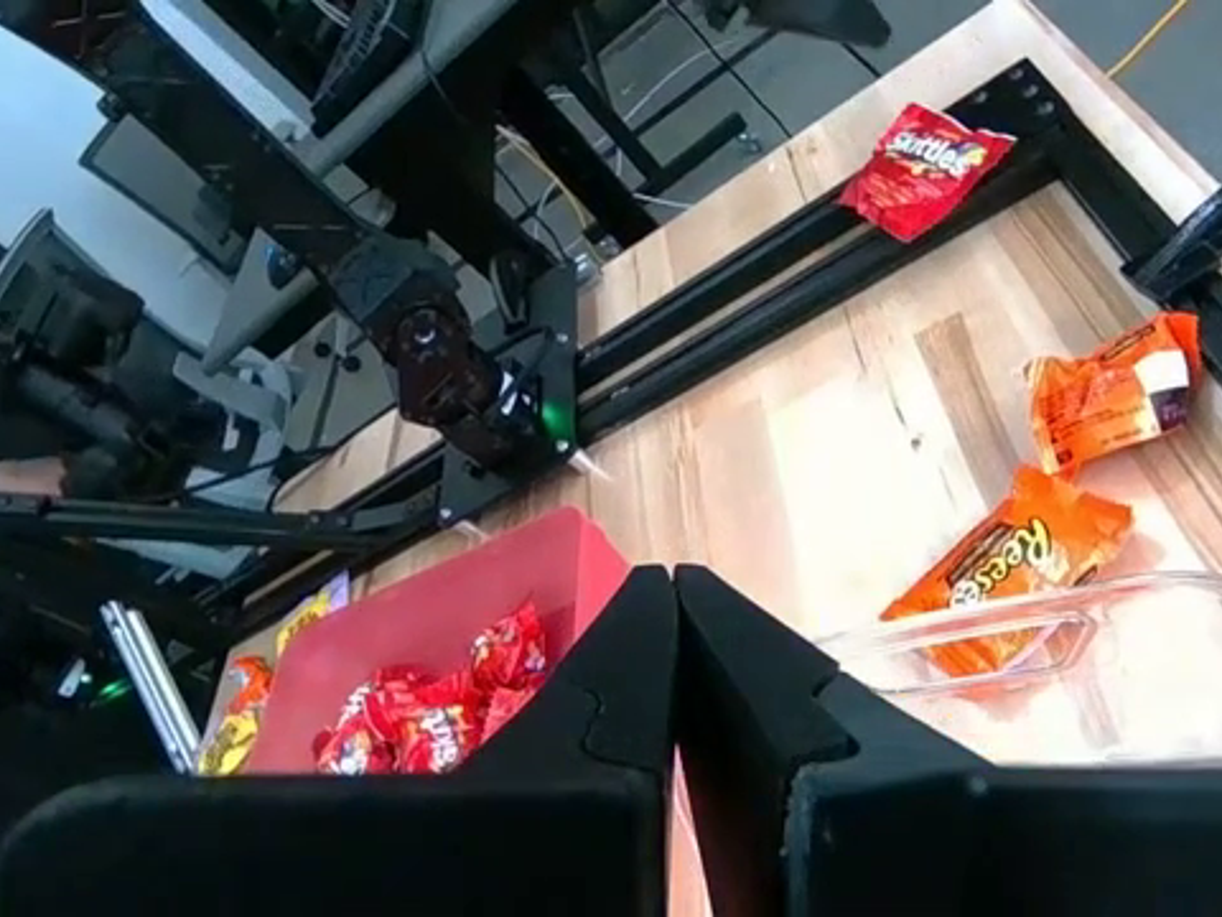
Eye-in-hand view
The estimated distance from the shiny red candy packet at pixel (933, 156) to the orange packet at pixel (1108, 396) is 19.2 centimeters.
The camera sees the shiny red candy packet at pixel (933, 156) at a depth of 44.1 centimeters.
The real-world width of the shiny red candy packet at pixel (933, 156) is close to 6.8 centimeters.
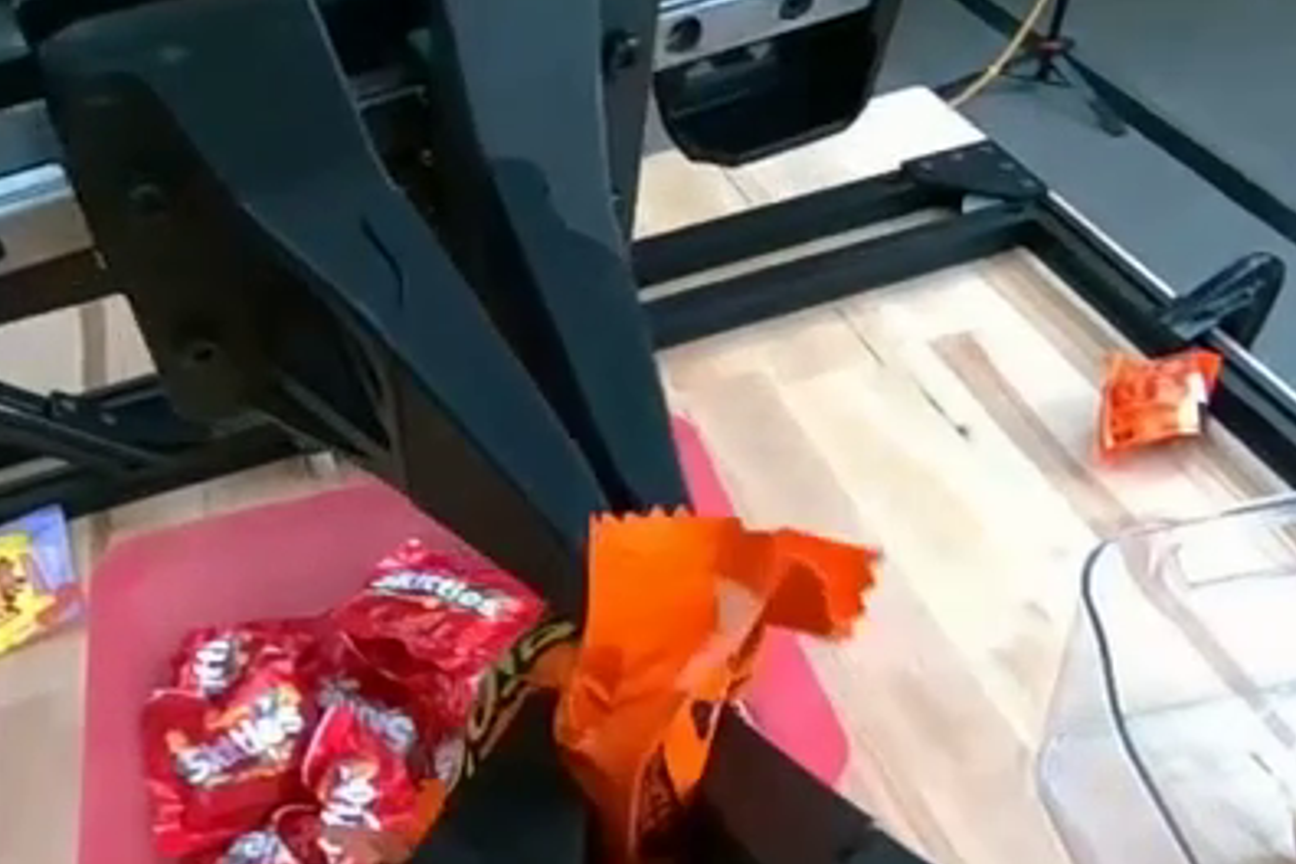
The camera sees the orange packet at pixel (1153, 397) at a depth of 48.5 centimeters.
The real-world width of the orange packet at pixel (1153, 397) is close to 4.5 centimeters.
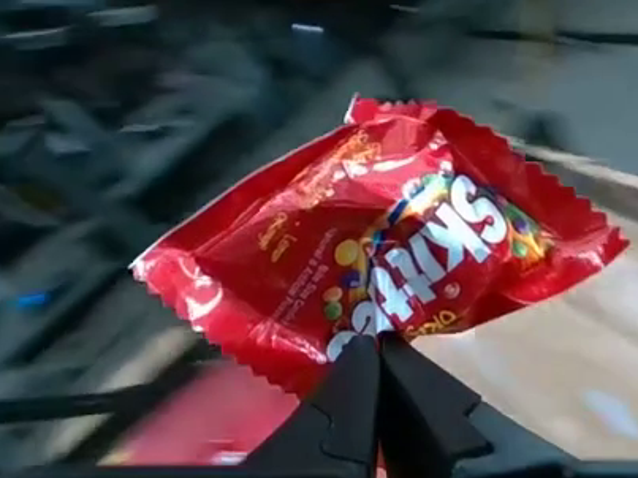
The camera sees the red candy packet at pixel (402, 230) at a depth of 11.2 centimeters.
The real-world width of the red candy packet at pixel (402, 230) is close to 5.5 centimeters.
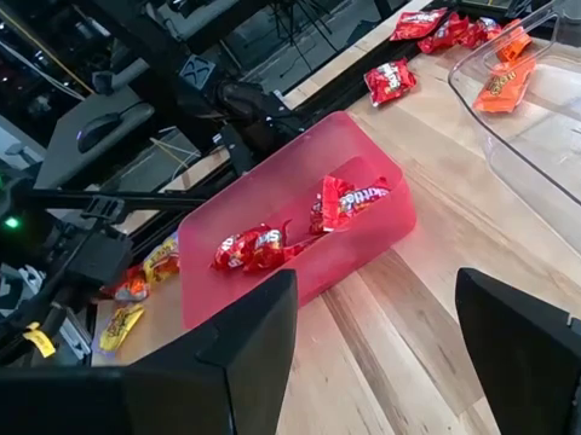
The camera sees the shiny red candy packet at pixel (390, 79) at a depth of 57.2 centimeters.
